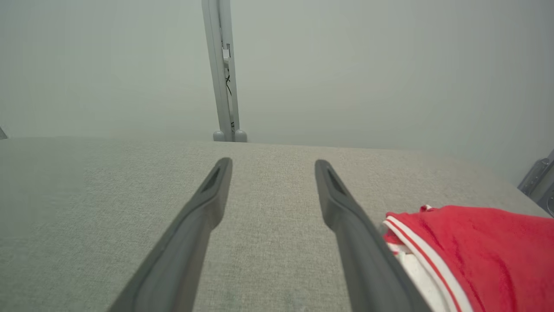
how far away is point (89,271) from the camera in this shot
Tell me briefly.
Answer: The camera is 18.1 cm from point (89,271).
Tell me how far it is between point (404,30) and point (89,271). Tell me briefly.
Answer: Looks like 70.9 cm.
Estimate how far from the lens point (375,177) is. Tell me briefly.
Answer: The camera is 31.0 cm from point (375,177).
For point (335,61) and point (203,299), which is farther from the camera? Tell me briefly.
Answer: point (335,61)
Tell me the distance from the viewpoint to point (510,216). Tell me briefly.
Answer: It's about 17.0 cm away.
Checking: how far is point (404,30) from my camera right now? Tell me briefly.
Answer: 50.8 cm from the camera.
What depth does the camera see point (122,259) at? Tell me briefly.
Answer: That's 19.1 cm.
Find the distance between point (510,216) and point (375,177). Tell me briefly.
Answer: 15.2 cm or so.
